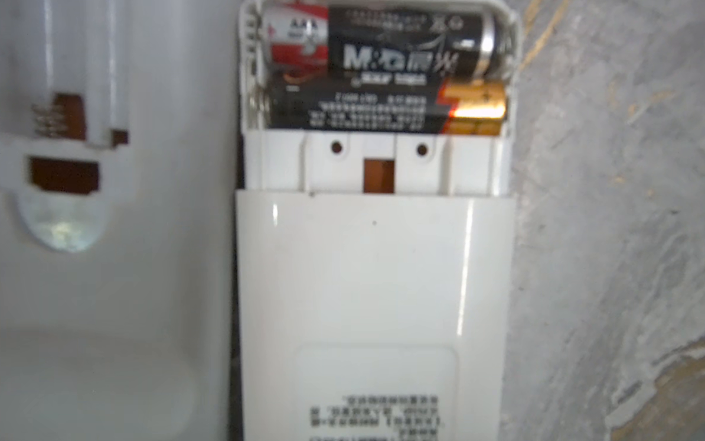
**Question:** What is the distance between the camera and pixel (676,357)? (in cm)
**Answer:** 9.2 cm

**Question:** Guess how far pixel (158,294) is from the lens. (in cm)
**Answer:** 7.1 cm

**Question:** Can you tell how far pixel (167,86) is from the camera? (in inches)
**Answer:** 2.7 in

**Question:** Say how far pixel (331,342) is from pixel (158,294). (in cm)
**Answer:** 3.2 cm

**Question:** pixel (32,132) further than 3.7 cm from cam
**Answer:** yes

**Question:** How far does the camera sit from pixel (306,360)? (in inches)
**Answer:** 2.8 in

